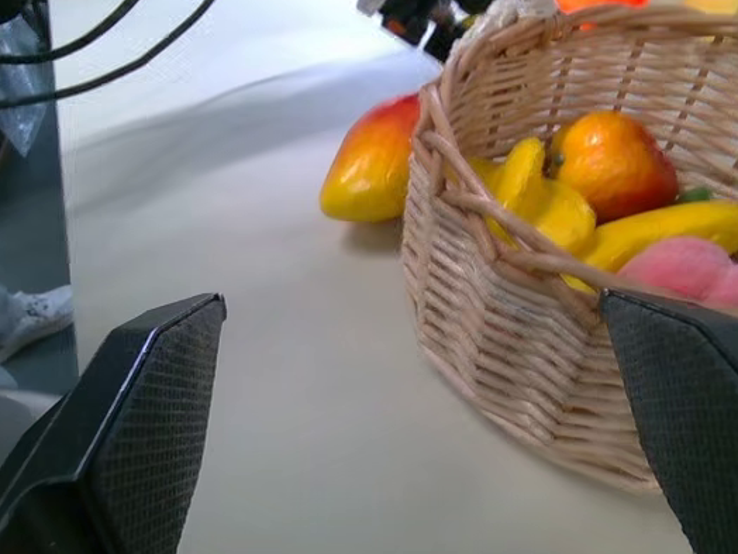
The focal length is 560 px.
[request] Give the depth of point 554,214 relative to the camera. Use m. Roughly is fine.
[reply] 0.23 m.
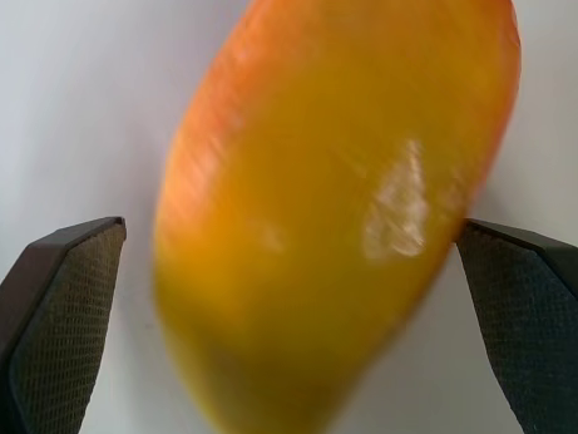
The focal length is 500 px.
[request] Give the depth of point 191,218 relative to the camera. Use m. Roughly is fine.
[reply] 0.08 m.
